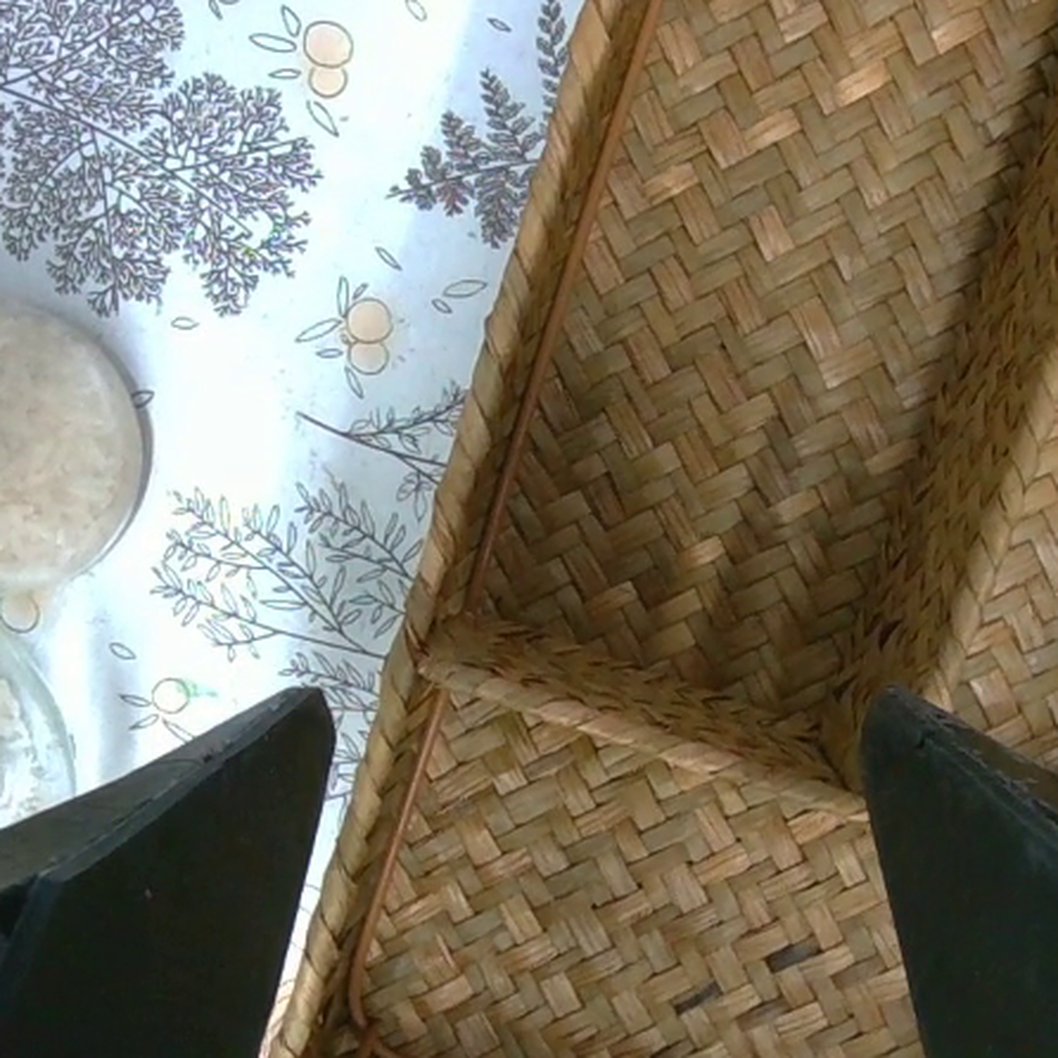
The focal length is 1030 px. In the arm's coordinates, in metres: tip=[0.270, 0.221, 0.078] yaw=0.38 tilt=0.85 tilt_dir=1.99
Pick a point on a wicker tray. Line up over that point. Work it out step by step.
Wicker tray: at (1028, 397)
Where the gripper would land: (595, 694)
Error right in the image ≈ 0.068 m
Error up in the image ≈ 0.045 m
Image right, in the arm's axes = (cos(yaw), sin(yaw)) = (cos(0.38), sin(0.38)) = (0.929, 0.371)
Image up, in the arm's axes = (-sin(yaw), cos(yaw)) = (-0.371, 0.929)
Move = error right × image right + error up × image up = 0.068 × (0.929, 0.371) + 0.045 × (-0.371, 0.929) = (0.046, 0.067) m
Target = tip + move = (0.270, 0.221) + (0.046, 0.067) = (0.316, 0.288) m
Distance to move = √(0.046² + 0.067²) = 0.081 m
Lined up already (within 0.02 m)? 0.081 ≥ 0.02, so no
